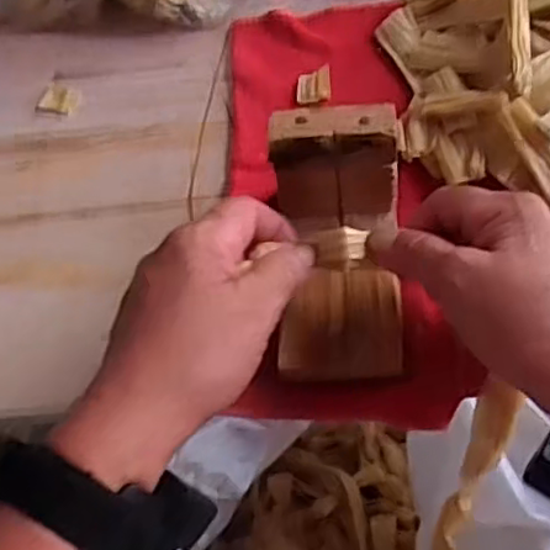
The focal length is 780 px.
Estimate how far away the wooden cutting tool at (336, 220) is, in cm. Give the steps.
Edges: (331, 106), (341, 380)
True span parallel to the image plane ≈ 12.9 cm
Span in pixels = sqrt((341 - 331)^2 + (380 - 106)^2) = 274 px
Distance from the camera = focal length * true span / span in pixels = 780 * 12.9 / 274 = 36.7 cm
